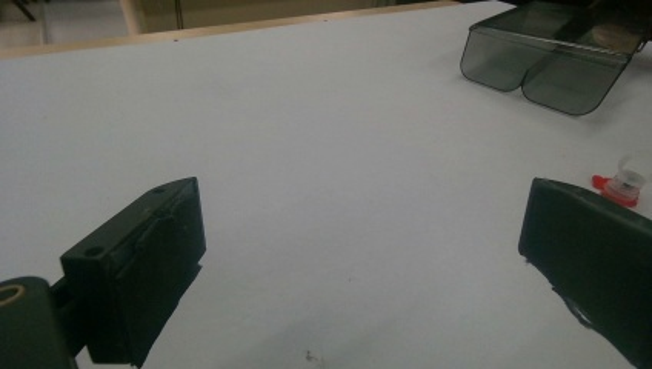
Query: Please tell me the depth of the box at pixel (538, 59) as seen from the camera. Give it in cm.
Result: I'd estimate 29.4 cm.
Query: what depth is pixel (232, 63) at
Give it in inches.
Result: Roughly 13.0 in from the viewpoint.
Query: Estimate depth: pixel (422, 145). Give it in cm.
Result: Its depth is about 23.7 cm.
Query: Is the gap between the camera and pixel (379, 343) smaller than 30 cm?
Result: yes
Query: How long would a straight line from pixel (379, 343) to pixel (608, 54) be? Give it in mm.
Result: roughly 295 mm
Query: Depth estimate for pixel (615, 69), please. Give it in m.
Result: Depth: 0.263 m.
